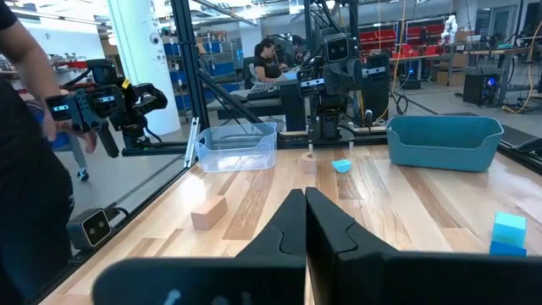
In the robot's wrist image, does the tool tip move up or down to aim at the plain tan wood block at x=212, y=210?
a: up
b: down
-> b
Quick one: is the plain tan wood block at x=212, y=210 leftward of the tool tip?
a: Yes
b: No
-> a
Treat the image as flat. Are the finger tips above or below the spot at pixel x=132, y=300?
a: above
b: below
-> a
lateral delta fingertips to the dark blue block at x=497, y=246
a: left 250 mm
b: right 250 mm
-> b
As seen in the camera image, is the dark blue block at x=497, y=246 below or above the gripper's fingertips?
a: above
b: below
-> b
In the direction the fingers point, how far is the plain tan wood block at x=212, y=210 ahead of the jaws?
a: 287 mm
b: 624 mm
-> a
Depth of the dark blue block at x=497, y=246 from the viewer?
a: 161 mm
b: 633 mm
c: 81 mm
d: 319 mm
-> d
